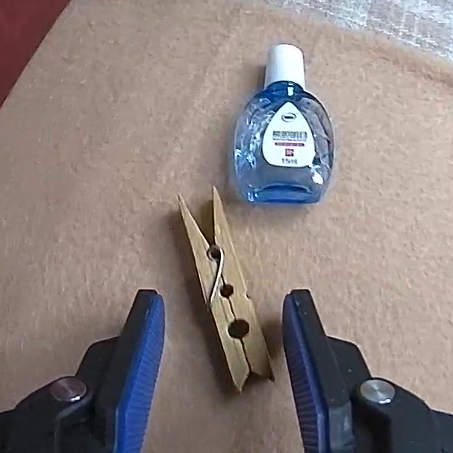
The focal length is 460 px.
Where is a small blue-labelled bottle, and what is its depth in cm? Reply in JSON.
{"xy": [283, 160], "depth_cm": 13.2}
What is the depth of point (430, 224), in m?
0.140
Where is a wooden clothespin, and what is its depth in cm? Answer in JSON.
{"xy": [221, 277], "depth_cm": 12.8}
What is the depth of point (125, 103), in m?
0.162
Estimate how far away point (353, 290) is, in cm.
13.4
